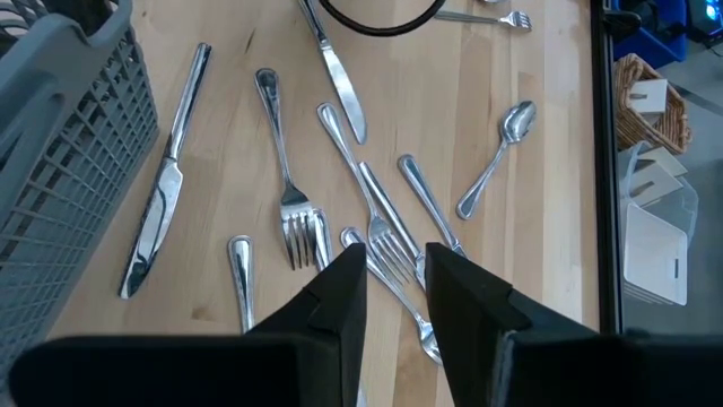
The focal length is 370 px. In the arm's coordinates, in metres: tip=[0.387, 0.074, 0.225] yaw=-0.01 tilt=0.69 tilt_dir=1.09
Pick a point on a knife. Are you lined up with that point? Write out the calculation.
Knife: pixel (170, 179)
Where the gripper would land if it went straight down: (278, 282)
Error right in the picture ≈ -0.094 m
Error up in the picture ≈ 0.079 m
Picture right, in the arm's axes = (cos(yaw), sin(yaw)) = (cos(-0.01), sin(-0.01)) = (1.000, -0.010)
Picture up, in the arm's axes = (-sin(yaw), cos(yaw)) = (0.010, 1.000)
Move = error right * picture right + error up * picture up = -0.094 * (1.000, -0.010) + 0.079 * (0.010, 1.000) = (-0.093, 0.080) m
Target = tip + move = (0.387, 0.074) + (-0.093, 0.080) = (0.294, 0.154) m
Distance to move = sqrt((-0.093)^2 + 0.080^2) = 0.123 m
Lined up (within 0.02 m)? 0.123 >= 0.02, so no
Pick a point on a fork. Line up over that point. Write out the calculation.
Fork: pixel (297, 210)
Where the gripper would land if it went straight down: (278, 282)
Error right in the picture ≈ 0.008 m
Error up in the picture ≈ 0.059 m
Picture right, in the arm's axes = (cos(yaw), sin(yaw)) = (cos(-0.01), sin(-0.01)) = (1.000, -0.010)
Picture up, in the arm's axes = (-sin(yaw), cos(yaw)) = (0.010, 1.000)
Move = error right * picture right + error up * picture up = 0.008 * (1.000, -0.010) + 0.059 * (0.010, 1.000) = (0.009, 0.059) m
Target = tip + move = (0.387, 0.074) + (0.009, 0.059) = (0.396, 0.133) m
Distance to move = sqrt(0.009^2 + 0.059^2) = 0.060 m
Lined up before moving (within 0.02 m)? 0.060 >= 0.02, so no
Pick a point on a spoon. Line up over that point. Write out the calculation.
Spoon: pixel (515, 123)
Where the gripper would land if it went straight down: (278, 282)
Error right in the picture ≈ 0.272 m
Error up in the picture ≈ 0.193 m
Picture right, in the arm's axes = (cos(yaw), sin(yaw)) = (cos(-0.01), sin(-0.01)) = (1.000, -0.010)
Picture up, in the arm's axes = (-sin(yaw), cos(yaw)) = (0.010, 1.000)
Move = error right * picture right + error up * picture up = 0.272 * (1.000, -0.010) + 0.193 * (0.010, 1.000) = (0.274, 0.190) m
Target = tip + move = (0.387, 0.074) + (0.274, 0.190) = (0.661, 0.264) m
Distance to move = sqrt(0.274^2 + 0.190^2) = 0.333 m
Lined up before moving (within 0.02 m)? 0.333 >= 0.02, so no
